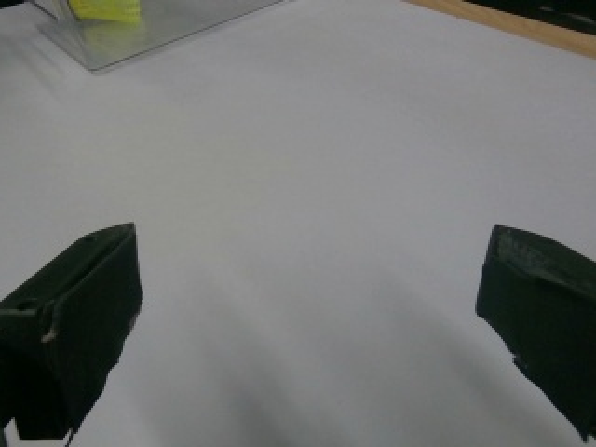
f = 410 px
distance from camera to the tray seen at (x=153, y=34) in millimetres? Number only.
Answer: 389
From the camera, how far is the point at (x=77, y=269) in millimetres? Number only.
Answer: 70
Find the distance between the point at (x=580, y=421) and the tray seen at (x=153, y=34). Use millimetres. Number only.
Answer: 431
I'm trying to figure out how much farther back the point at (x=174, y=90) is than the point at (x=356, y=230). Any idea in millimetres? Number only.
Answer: 102
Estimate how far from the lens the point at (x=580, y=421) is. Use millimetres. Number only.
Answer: 72
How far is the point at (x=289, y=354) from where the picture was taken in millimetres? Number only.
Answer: 173
